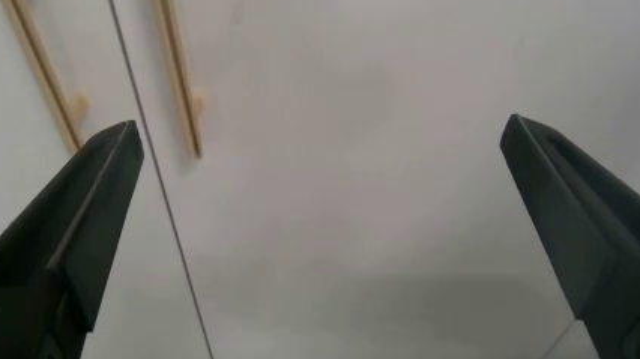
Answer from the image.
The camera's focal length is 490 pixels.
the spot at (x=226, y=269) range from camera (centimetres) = 47.5
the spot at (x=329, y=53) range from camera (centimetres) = 28.8
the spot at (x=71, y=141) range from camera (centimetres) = 31.7
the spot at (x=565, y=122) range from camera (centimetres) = 33.8
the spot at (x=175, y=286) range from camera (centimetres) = 49.8
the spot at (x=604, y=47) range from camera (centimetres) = 29.3
